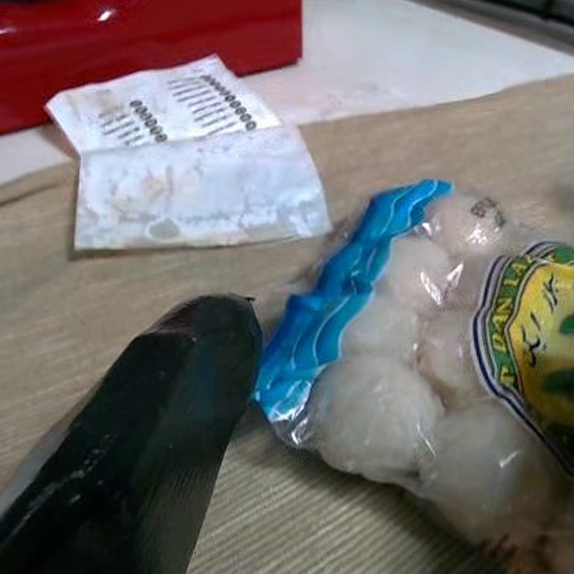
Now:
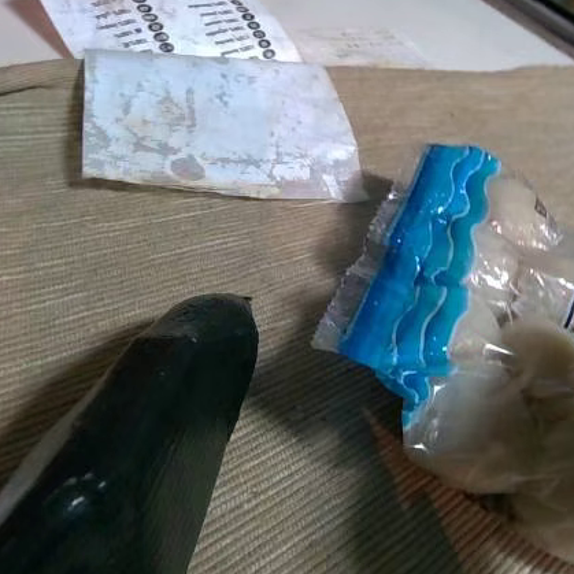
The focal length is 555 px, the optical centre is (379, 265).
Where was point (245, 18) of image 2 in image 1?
[228, 99]
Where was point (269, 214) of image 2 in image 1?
[239, 257]
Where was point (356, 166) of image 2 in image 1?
[323, 204]
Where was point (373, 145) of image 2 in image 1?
[345, 184]
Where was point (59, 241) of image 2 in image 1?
[56, 303]
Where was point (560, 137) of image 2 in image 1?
[545, 143]
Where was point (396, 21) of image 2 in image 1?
[385, 73]
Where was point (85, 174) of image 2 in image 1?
[77, 247]
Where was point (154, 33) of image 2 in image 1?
[149, 128]
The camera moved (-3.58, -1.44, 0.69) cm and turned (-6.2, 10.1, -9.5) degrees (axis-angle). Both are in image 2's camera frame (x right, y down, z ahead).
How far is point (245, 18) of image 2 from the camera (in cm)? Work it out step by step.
In image 1: (228, 99)
Lens distortion: small
Corrected for the turn = (228, 99) rotated by (6.2, -10.1, 9.5) degrees = (146, -16)
Parallax in x = 146 - 245 = -99 px
Pixels from centre = 146 - 379 = -233 px
Depth = (focal length * move right - pixels from centre * move ahead) / parallax = (555 * (-3.58) - (-233) * 0.69) / (-99) = (-1986.9 - (-160.77)) / (-99) = -1826.13 / (-99) = 18.4 cm
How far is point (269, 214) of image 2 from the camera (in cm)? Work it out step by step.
In image 1: (239, 257)
Lens distortion: small
Corrected for the turn = (239, 257) rotated by (6.2, -10.1, 9.5) degrees = (136, 161)
Parallax in x = 136 - 269 = -133 px
Pixels from centre = 136 - 379 = -243 px
Depth = (focal length * move right - pixels from centre * move ahead) / parallax = (555 * (-3.58) - (-243) * 0.69) / (-133) = (-1986.9 - (-167.67)) / (-133) = -1819.23 / (-133) = 13.7 cm
